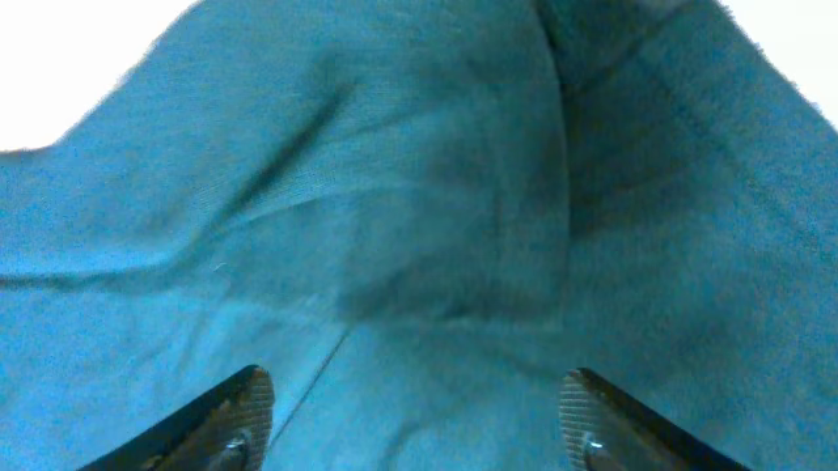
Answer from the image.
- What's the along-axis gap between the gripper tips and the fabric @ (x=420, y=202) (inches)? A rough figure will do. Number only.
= 2
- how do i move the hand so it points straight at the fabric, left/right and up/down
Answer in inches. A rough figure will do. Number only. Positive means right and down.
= 0, -1
